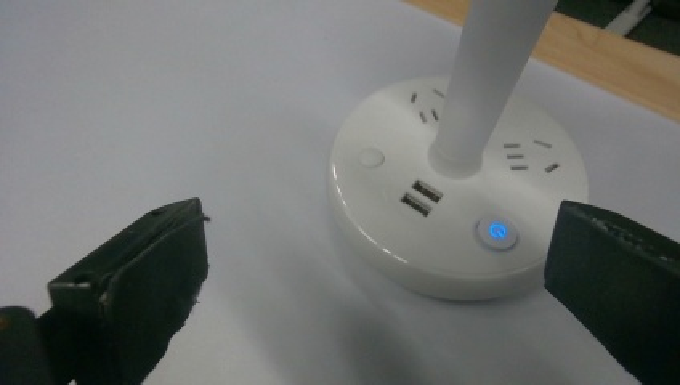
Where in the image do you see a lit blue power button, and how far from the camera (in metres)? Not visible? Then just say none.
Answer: (499, 233), 0.14 m
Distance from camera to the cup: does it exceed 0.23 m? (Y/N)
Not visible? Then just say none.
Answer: none
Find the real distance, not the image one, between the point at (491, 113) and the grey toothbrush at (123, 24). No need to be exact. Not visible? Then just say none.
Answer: none
